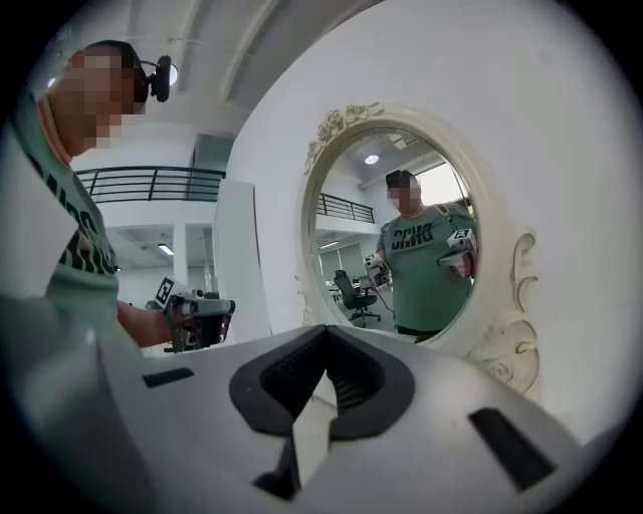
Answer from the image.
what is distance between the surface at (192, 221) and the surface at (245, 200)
About 237.7 cm.
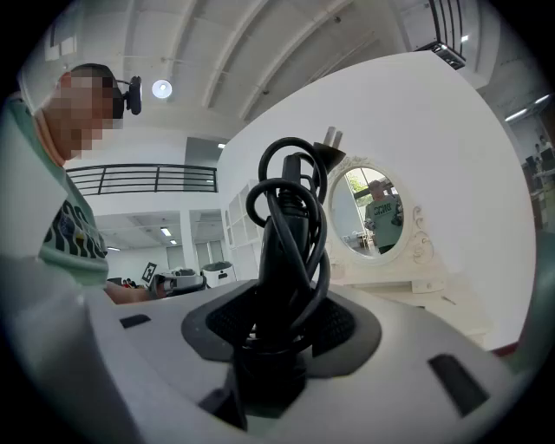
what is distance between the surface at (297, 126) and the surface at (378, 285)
About 142.2 cm.
